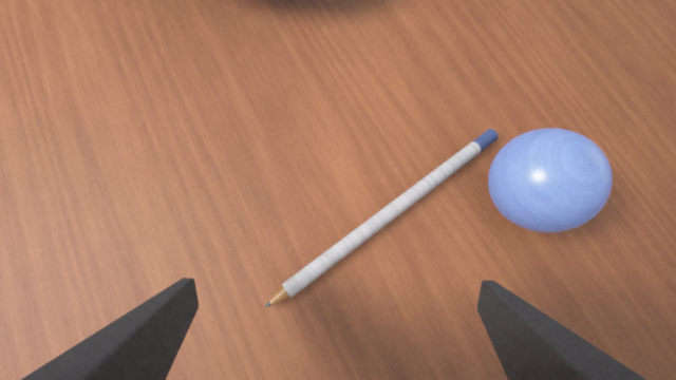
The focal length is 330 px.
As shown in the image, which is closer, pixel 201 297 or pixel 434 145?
pixel 201 297

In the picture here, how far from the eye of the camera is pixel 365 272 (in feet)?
0.509

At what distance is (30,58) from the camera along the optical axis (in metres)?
0.177

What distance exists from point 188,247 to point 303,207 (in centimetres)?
5.7

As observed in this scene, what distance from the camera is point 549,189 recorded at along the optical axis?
131mm

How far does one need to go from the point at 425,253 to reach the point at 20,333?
0.179 metres

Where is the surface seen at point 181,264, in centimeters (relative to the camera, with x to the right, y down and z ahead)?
(-7.2, 3.4, 15.0)

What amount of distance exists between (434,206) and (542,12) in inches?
6.41

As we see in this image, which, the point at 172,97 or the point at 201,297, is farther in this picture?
the point at 172,97

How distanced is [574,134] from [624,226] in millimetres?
77

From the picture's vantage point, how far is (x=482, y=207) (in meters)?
0.171

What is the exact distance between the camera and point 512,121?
189mm

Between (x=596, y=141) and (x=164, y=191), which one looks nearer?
(x=164, y=191)

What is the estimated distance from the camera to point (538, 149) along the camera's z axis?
0.445 feet

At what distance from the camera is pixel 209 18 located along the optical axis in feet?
0.640

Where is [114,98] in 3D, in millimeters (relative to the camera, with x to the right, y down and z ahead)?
(-119, -48, 173)

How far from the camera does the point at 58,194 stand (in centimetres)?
15.5
